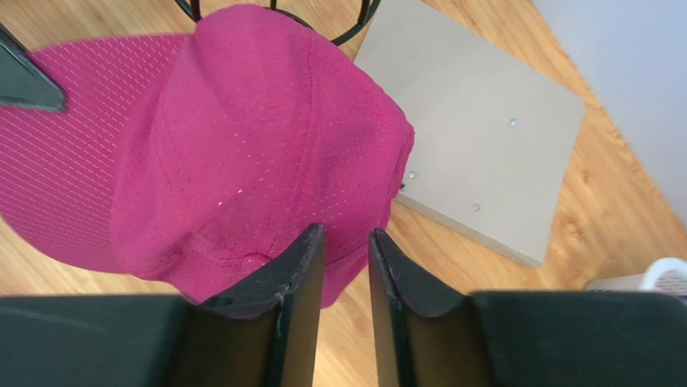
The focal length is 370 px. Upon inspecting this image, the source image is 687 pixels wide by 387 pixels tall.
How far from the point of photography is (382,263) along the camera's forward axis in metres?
0.101

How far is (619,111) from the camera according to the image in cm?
48.3

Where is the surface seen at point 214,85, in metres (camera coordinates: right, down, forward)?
(-0.058, -0.049, 0.165)

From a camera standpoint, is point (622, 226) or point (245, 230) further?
point (622, 226)

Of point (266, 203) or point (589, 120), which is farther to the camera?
point (589, 120)

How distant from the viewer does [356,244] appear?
6.48 inches

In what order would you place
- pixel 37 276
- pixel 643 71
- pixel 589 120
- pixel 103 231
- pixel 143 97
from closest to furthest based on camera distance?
pixel 143 97 < pixel 103 231 < pixel 37 276 < pixel 643 71 < pixel 589 120

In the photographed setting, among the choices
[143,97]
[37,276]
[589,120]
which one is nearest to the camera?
[143,97]

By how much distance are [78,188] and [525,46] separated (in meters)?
0.511

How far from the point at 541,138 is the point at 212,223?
441 millimetres

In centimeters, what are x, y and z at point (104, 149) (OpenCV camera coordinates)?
(-14.3, -2.6, 21.8)

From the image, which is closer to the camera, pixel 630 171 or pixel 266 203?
pixel 266 203

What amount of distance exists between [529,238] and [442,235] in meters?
0.107

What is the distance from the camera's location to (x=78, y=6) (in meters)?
0.357

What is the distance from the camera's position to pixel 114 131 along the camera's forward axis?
8.51 inches

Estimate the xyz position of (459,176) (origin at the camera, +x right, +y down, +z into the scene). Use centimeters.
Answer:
(13.5, -1.9, 42.3)

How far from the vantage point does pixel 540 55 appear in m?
0.479

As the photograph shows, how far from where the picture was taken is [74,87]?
0.691 feet

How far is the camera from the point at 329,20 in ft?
1.365

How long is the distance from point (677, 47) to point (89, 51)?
1.775ft

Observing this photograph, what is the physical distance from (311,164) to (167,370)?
0.129 m

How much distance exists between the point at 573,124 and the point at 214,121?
48.6cm

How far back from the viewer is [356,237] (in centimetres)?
16.4
